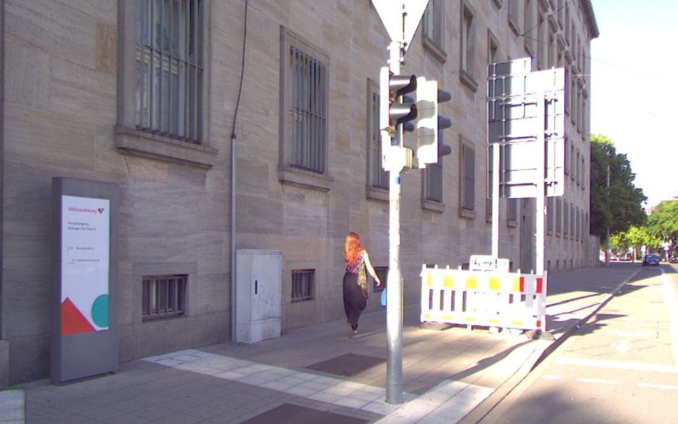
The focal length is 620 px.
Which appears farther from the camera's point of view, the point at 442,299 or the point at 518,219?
the point at 518,219

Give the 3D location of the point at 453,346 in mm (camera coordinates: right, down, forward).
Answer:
(1699, 1916, 9113)

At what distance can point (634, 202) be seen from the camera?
2747 inches

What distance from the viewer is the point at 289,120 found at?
10.3 meters

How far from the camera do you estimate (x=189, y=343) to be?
7998 mm

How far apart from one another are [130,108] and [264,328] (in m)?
3.51

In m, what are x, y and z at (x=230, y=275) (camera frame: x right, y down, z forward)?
(-1.54, 0.88, 8.82)

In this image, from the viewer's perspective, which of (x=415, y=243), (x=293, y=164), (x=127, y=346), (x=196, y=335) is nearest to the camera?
(x=127, y=346)

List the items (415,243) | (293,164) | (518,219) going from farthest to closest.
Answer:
(518,219), (415,243), (293,164)

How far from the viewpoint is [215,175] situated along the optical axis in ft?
28.2

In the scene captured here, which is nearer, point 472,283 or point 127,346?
point 127,346

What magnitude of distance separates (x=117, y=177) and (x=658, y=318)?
1236 cm

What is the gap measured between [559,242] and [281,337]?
31.4m

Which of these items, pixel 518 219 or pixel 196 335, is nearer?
pixel 196 335

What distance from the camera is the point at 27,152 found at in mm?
6078

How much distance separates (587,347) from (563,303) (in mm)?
7008

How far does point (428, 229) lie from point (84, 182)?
37.0 ft

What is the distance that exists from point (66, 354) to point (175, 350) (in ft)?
6.05

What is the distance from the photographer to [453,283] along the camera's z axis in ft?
36.0

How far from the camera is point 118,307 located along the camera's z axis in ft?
21.2

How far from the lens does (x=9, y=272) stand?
5.84 metres

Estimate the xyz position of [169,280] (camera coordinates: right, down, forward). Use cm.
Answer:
(-223, 86, 808)

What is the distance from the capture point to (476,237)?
2048 cm
